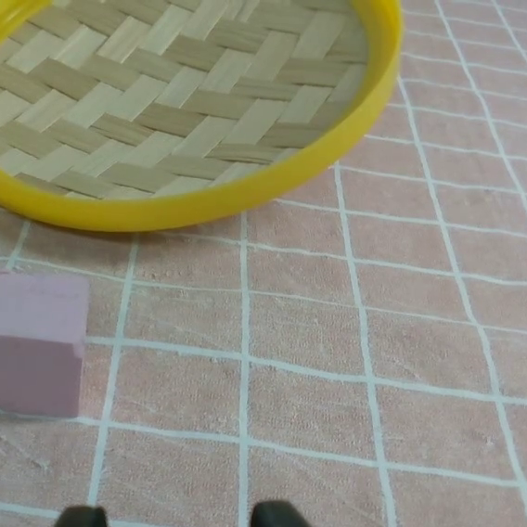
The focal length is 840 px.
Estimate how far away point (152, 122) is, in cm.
41.6
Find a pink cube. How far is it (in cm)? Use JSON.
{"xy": [33, 323], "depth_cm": 27.0}
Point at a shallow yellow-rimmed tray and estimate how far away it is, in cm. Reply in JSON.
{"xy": [136, 114], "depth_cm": 42.0}
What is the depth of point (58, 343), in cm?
26.5
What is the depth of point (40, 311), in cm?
27.4
